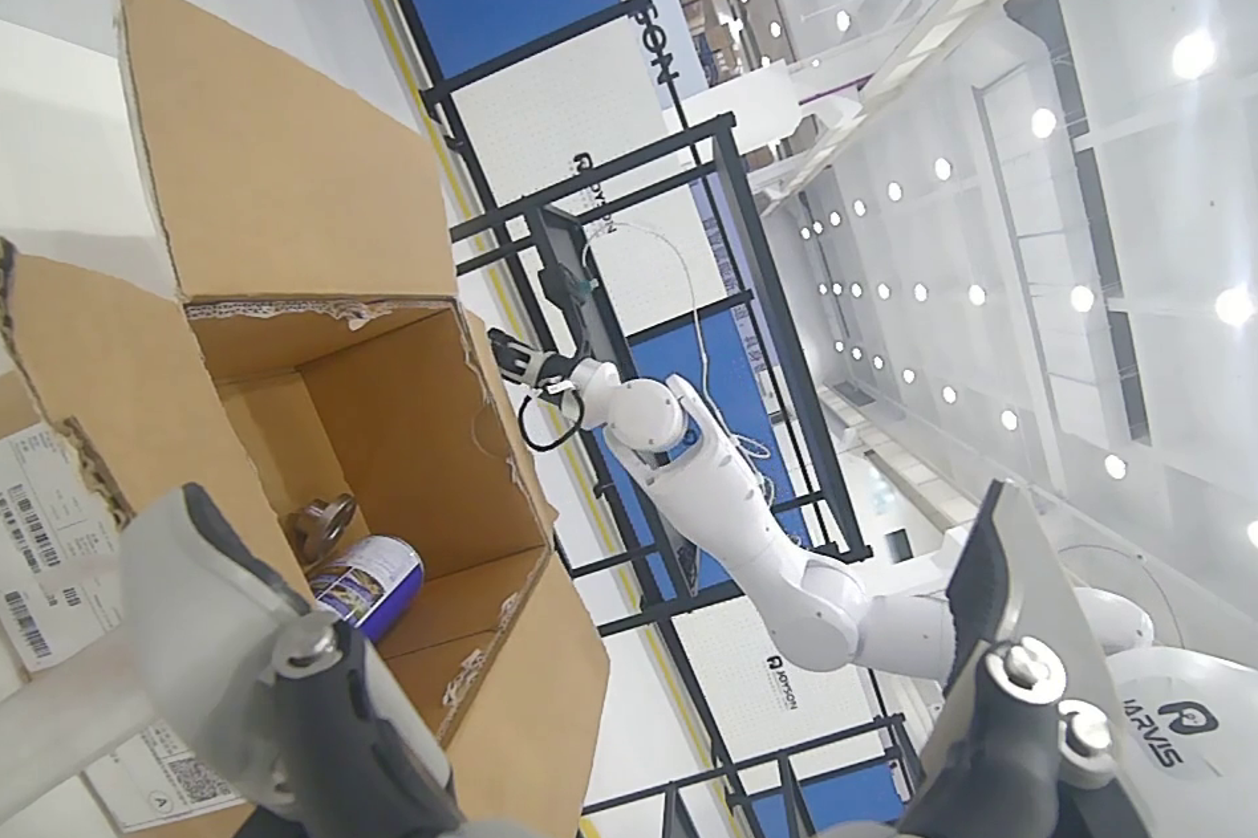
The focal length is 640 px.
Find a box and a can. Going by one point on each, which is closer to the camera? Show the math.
Box: pixel (313, 301), depth ≈ 32.4 cm
Can: pixel (373, 578), depth ≈ 45.1 cm
Compare the depths: 32.4 < 45.1
Closer: box
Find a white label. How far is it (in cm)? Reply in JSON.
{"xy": [36, 538], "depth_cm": 25.7}
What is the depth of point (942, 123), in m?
5.423
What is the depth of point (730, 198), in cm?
105.0
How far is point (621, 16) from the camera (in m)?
2.847
